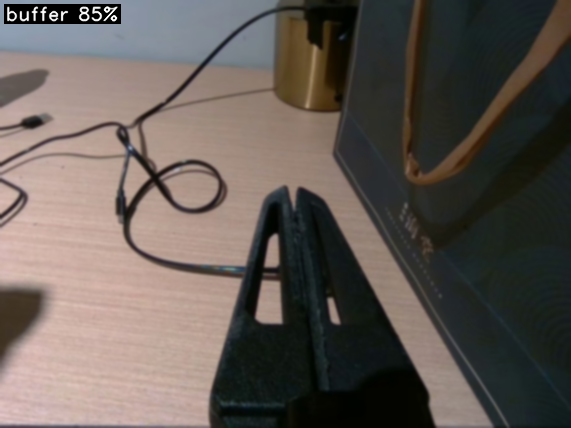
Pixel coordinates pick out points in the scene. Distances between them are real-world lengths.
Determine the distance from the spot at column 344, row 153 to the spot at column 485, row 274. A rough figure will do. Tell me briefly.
Estimated: 20 centimeters.
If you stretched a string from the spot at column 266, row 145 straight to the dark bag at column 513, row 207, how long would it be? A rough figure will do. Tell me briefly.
About 28 centimeters, straight-line.
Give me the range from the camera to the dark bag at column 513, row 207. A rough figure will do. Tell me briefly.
Somewhere near 20 centimeters.
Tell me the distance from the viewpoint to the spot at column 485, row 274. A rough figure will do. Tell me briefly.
Its depth is about 23 centimeters.
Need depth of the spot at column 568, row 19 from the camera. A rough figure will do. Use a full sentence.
The camera is 13 centimeters from the spot at column 568, row 19.
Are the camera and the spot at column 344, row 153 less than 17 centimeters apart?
no
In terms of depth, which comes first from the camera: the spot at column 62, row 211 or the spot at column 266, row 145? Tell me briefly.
The closer one is the spot at column 62, row 211.
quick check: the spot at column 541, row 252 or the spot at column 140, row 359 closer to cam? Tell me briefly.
Pretty sure it's the spot at column 541, row 252.
